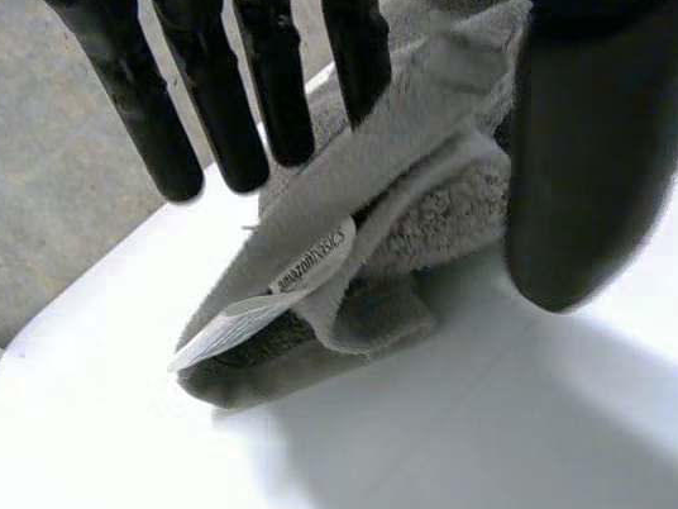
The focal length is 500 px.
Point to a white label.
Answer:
(311, 267)

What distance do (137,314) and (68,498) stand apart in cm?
15.5

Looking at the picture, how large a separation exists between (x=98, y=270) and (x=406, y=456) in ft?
1.67

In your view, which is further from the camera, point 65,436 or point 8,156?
point 8,156

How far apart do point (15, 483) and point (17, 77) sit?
0.42m

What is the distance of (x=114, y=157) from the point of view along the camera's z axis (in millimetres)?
584

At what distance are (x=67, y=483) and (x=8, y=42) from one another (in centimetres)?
47.0

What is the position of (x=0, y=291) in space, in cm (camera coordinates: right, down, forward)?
(-38.9, 4.3, 57.7)

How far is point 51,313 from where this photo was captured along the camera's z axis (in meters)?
0.56

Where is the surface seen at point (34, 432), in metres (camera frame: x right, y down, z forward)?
(-0.203, 0.119, 0.337)

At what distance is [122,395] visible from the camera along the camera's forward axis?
29.7 cm

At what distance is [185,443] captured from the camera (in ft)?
0.73

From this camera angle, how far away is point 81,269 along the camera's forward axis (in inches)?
23.69

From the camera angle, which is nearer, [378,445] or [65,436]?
[378,445]

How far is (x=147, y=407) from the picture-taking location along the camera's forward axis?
268 mm

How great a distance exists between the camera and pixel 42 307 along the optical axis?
1.955 feet

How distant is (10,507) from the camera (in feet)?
0.92

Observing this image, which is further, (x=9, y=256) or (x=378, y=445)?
(x=9, y=256)
